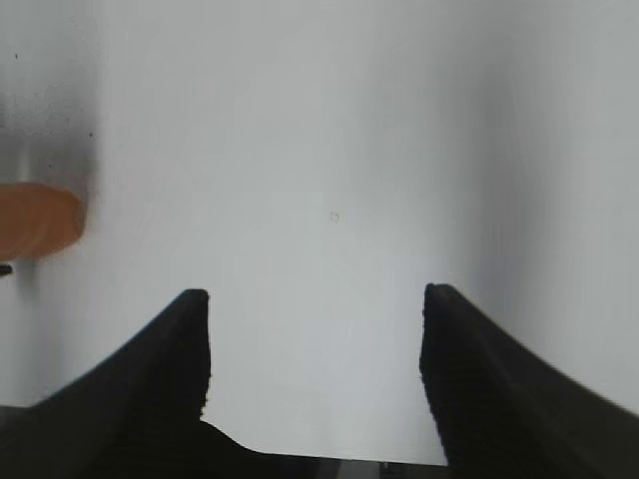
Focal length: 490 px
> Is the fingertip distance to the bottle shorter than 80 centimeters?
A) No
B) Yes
B)
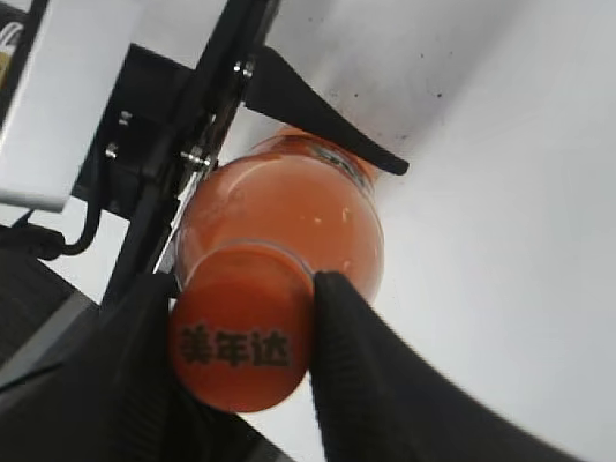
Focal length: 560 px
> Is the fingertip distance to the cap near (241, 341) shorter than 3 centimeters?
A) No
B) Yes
B)
